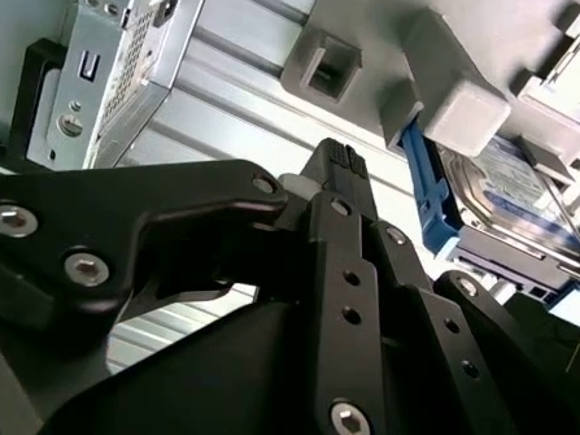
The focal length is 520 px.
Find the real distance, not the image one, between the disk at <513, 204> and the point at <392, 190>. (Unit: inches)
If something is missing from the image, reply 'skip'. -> 5.5
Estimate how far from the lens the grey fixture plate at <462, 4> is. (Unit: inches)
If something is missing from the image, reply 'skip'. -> 12.4
